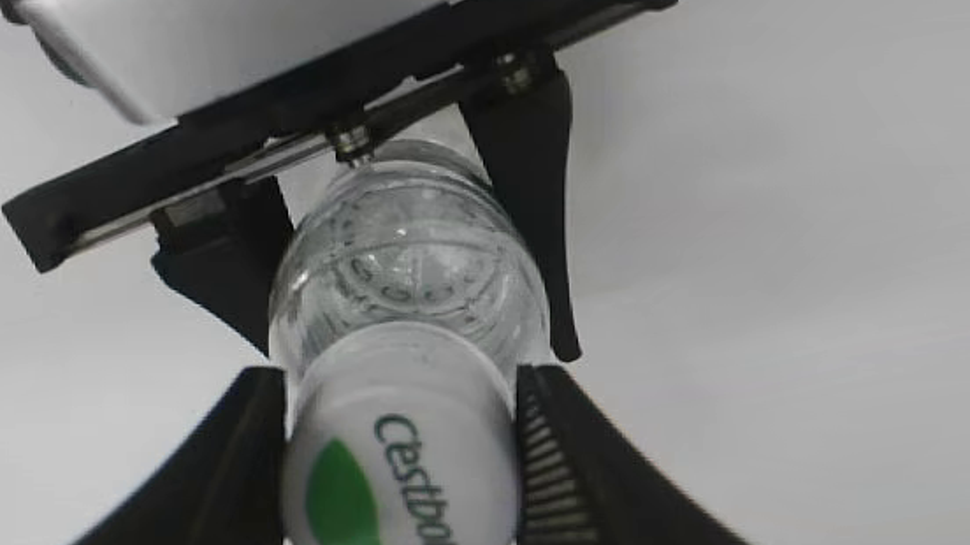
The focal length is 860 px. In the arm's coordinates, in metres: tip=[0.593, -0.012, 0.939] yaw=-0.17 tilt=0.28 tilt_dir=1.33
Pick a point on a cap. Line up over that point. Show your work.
Cap: at (399, 496)
Where the gripper would land: (403, 431)
Offset right in the image ≈ -0.001 m
Offset up in the image ≈ -0.002 m
Image right, in the arm's axes = (cos(yaw), sin(yaw)) = (cos(-0.17), sin(-0.17)) = (0.986, -0.169)
Image up, in the arm's axes = (-sin(yaw), cos(yaw)) = (0.169, 0.986)
Move = offset right · image right + offset up · image up = -0.001 · (0.986, -0.169) + (-0.002) · (0.169, 0.986) = (-0.001, -0.002) m
New position = tip + move = (0.593, -0.012) + (-0.001, -0.002) = (0.592, -0.014) m
Distance to move = √((-0.001)² + (-0.002)²) = 0.002 m
Lined up to begin with (within 0.02 m)? 0.002 < 0.02, so yes
